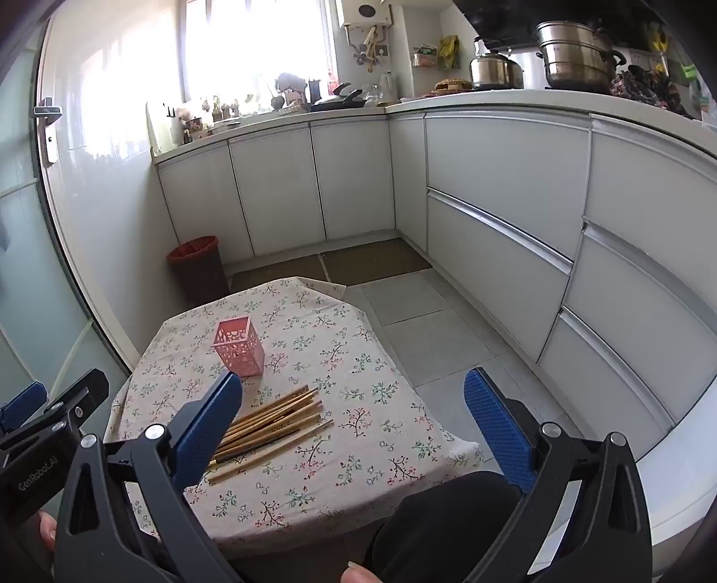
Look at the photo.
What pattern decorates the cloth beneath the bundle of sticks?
Small floral sprigs
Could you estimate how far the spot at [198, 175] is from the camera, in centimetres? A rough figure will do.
110
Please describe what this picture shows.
The picture shows a kitchen with white cabinets, where a gripper's blue-padded jaws are held before a cloth-covered table bearing a pink openwork container and several thin wooden-looking sticks.
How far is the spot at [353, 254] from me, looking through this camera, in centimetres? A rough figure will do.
149
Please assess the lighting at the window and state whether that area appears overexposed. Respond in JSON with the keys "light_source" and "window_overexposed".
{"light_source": "daylight from the window", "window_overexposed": true}
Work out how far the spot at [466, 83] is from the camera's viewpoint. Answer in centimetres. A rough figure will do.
101
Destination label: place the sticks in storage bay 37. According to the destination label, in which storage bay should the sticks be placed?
The sticks should be placed in storage bay 37.
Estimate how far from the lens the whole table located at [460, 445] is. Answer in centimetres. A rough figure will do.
37
